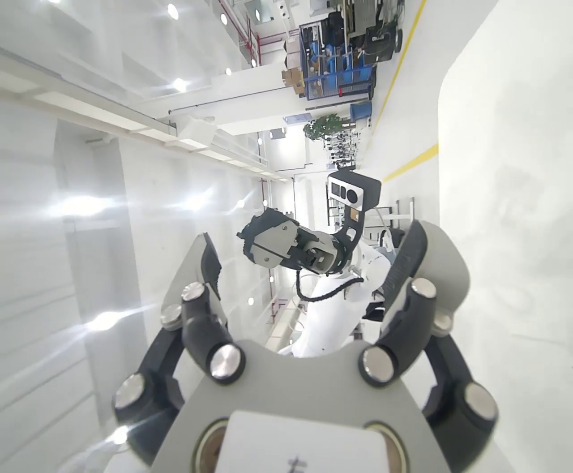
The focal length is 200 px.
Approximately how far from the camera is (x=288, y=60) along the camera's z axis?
14.827 feet

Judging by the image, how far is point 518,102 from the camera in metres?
0.23

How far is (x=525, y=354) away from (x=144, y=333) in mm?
5001

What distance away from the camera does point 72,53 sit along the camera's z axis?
2847mm

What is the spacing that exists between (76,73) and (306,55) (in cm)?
395.8

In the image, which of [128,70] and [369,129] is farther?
[369,129]

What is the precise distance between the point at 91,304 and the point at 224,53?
6529mm

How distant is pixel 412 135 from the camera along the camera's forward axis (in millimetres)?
2470

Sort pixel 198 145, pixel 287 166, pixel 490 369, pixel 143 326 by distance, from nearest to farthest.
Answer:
pixel 490 369
pixel 143 326
pixel 198 145
pixel 287 166

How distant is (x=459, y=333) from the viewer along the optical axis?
362mm

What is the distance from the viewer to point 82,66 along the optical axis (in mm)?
2996

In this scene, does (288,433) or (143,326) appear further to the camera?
(143,326)

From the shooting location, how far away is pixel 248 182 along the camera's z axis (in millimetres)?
7281

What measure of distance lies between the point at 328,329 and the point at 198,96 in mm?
6711

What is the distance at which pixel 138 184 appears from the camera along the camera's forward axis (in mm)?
4083

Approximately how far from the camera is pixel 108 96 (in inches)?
134.43

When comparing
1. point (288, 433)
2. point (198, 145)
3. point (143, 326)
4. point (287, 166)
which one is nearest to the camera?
point (288, 433)

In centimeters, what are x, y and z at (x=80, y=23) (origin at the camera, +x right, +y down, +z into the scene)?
(-328.8, -291.5, 287.8)

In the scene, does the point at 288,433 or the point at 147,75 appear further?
the point at 147,75

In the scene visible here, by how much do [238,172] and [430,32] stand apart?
604.1cm

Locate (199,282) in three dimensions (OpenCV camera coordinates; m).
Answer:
(-0.047, 0.028, 0.089)

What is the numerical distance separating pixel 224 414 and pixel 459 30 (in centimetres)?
233.7

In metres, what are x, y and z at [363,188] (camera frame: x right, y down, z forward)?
(0.069, -0.037, 0.229)
